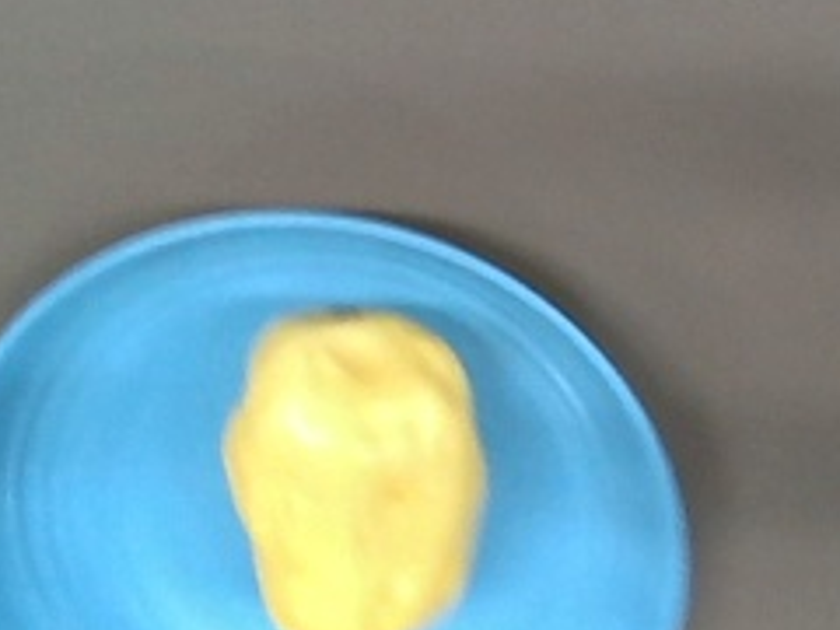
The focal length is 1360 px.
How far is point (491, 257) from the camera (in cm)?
35.2
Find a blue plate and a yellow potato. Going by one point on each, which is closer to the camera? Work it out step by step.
Blue plate: pixel (106, 607), depth ≈ 38.4 cm
Yellow potato: pixel (358, 463), depth ≈ 31.5 cm
Comparison: 31.5 < 38.4
Closer: yellow potato
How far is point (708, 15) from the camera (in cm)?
33.0
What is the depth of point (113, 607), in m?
0.385
